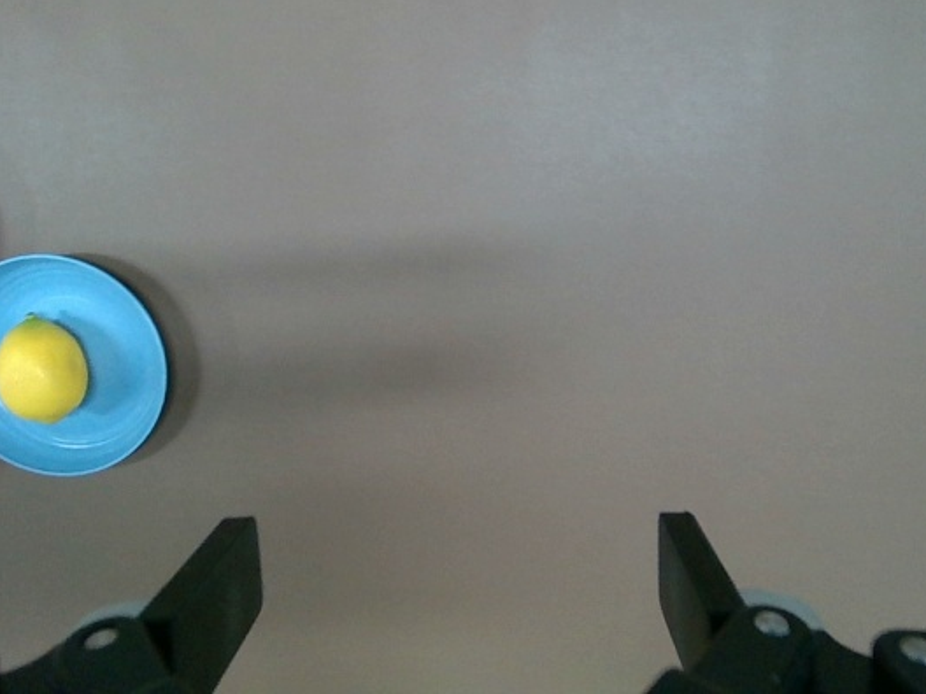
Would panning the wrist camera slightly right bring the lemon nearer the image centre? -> No
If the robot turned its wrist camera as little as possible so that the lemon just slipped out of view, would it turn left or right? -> Right
